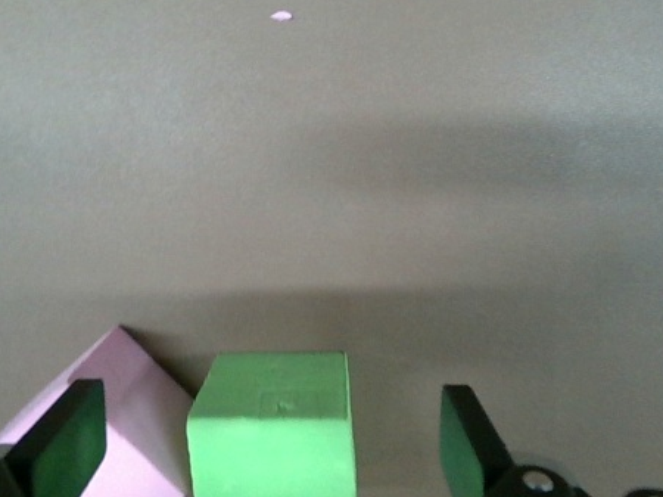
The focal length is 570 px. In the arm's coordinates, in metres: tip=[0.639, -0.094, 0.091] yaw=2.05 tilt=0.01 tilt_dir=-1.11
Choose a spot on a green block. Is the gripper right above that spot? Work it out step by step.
Green block: pixel (270, 438)
Where the gripper would land: (290, 315)
Offset right in the image: about -0.004 m
Offset up in the image: about -0.028 m
Image right, in the arm's axes = (cos(yaw), sin(yaw)) = (cos(2.05), sin(2.05)) = (-0.461, 0.887)
Image up, in the arm's axes = (-sin(yaw), cos(yaw)) = (-0.887, -0.461)
Move = offset right * image right + offset up * image up = -0.004 * (-0.461, 0.887) + (-0.028) * (-0.887, -0.461) = (0.027, 0.009) m
New position = tip + move = (0.639, -0.094) + (0.027, 0.009) = (0.666, -0.085) m
Distance to move = sqrt(0.027^2 + 0.009^2) = 0.028 m
Lined up (within 0.02 m)? 0.028 >= 0.02, so no
